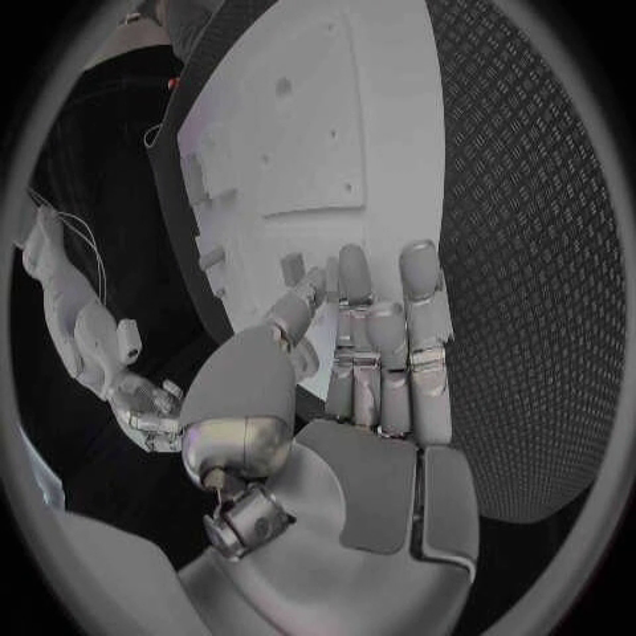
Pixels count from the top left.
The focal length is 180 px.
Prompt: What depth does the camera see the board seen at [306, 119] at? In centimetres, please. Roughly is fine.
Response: 10 cm

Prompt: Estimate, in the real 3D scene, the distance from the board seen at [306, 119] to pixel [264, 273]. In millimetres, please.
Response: 140 mm

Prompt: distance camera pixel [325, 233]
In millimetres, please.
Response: 133 mm

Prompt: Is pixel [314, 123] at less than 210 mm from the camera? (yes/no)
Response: yes

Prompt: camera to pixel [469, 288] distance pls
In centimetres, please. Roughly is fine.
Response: 10 cm

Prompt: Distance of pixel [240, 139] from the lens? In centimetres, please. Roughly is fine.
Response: 14 cm

